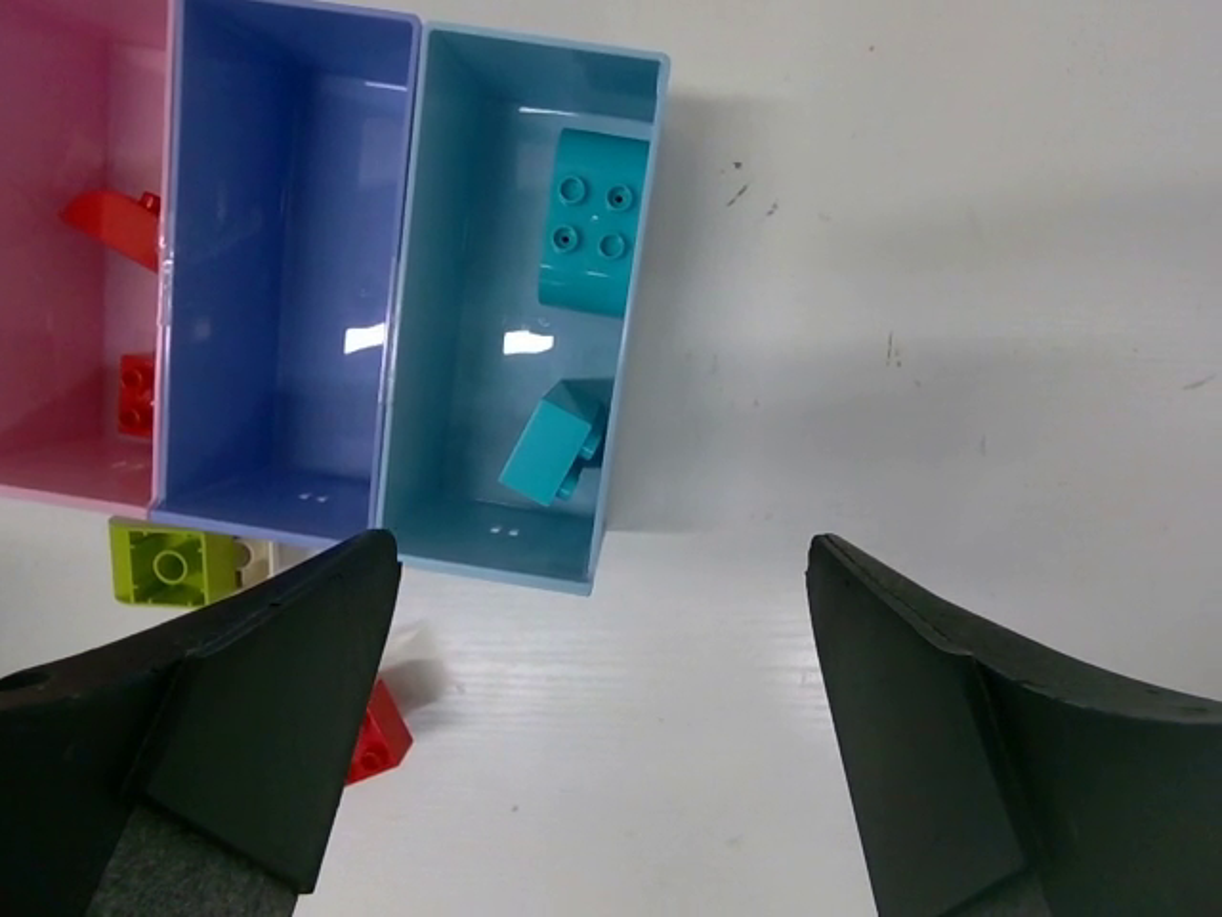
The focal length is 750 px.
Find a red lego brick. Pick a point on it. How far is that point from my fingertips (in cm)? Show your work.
Where the fingertips would meet: at (598, 549), depth ≈ 14.9 cm
Red lego brick: at (138, 371), depth ≈ 28.7 cm
Forward = object depth - fingertip depth = 28.7 - 14.9 = 13.8 cm
Right of the fingertips ≈ -18.4 cm
Down from the fingertips ≈ -5.1 cm
Distance = sqrt(forward^2 + right^2 + down^2) = sqrt(13.8^2 + (-18.4)^2 + (-5.1)^2) = 23.6 cm
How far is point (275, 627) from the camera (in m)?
0.100
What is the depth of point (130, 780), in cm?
7.2
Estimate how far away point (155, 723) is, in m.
0.075
